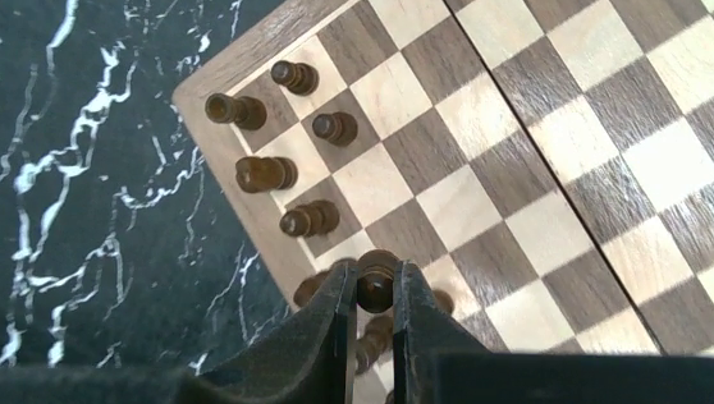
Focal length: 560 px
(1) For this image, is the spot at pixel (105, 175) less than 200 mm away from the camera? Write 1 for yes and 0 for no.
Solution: 0
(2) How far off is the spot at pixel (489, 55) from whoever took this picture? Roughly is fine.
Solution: Approx. 245 mm.
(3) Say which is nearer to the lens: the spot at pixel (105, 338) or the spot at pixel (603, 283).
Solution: The spot at pixel (603, 283).
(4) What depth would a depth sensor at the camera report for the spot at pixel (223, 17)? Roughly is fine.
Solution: Approx. 313 mm.
